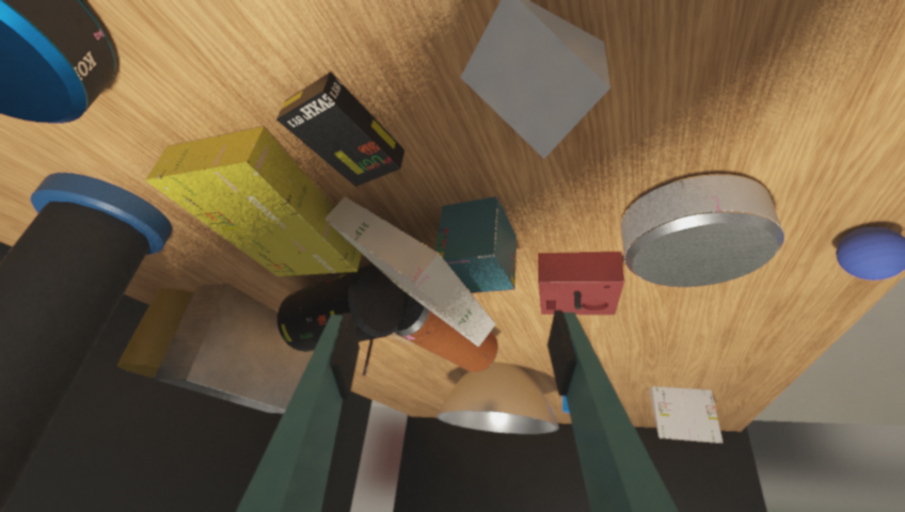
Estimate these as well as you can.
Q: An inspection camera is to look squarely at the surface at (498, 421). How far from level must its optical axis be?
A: 22 degrees
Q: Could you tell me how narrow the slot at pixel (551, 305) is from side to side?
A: 8 mm
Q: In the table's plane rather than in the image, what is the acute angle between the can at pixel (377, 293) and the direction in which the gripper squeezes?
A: 38 degrees
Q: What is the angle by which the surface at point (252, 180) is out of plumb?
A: 90 degrees
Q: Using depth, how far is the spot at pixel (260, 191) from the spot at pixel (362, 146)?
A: 73 mm
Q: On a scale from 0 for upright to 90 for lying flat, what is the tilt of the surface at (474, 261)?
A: 88 degrees
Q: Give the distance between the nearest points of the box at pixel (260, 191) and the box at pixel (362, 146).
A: 28 mm
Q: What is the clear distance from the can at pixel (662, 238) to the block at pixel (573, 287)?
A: 16 mm
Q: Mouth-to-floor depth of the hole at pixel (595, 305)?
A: 5 mm
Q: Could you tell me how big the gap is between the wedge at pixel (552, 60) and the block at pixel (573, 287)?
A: 138 mm
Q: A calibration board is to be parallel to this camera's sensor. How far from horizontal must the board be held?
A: 60 degrees
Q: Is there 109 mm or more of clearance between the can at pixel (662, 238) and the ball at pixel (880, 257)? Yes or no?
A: no
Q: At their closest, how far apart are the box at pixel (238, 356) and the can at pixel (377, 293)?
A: 79 mm
